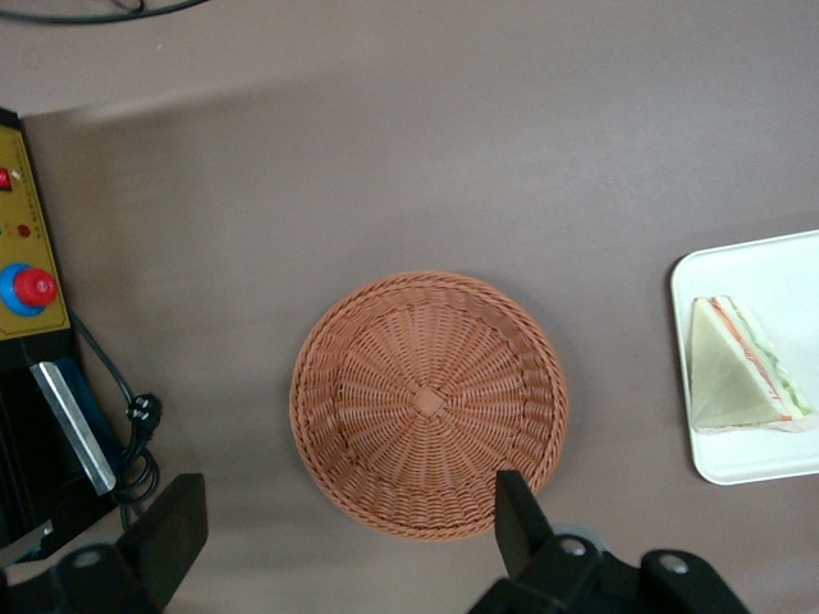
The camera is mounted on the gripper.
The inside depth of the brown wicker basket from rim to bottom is 4.5 cm.
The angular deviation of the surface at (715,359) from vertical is 12°.
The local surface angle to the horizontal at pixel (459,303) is 53°.
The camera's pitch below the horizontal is 83°.
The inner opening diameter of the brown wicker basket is 27.5 cm.
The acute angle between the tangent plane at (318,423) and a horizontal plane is 58°.
